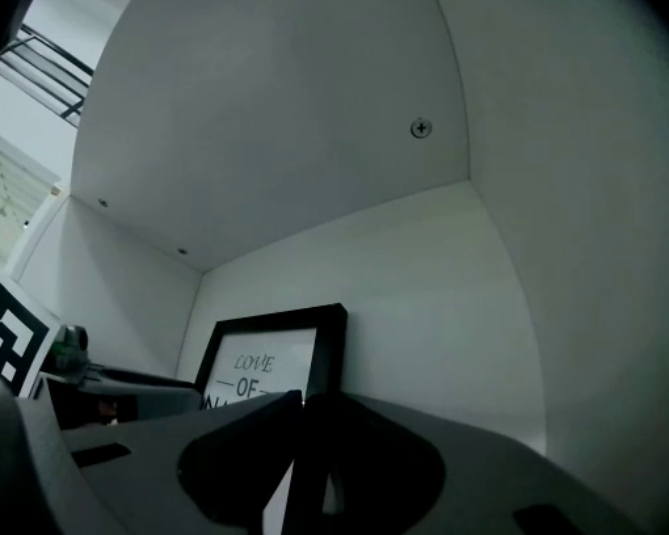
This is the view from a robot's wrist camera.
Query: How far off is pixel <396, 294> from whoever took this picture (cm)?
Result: 13.4 cm.
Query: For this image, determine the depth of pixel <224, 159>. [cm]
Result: 14.9 cm.
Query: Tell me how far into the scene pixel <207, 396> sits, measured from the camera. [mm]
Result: 133 mm.
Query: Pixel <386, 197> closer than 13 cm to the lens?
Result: Nope.
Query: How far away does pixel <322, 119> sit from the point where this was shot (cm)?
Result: 12.8 cm.
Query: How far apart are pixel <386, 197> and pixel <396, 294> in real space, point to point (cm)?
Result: 9.6 cm.
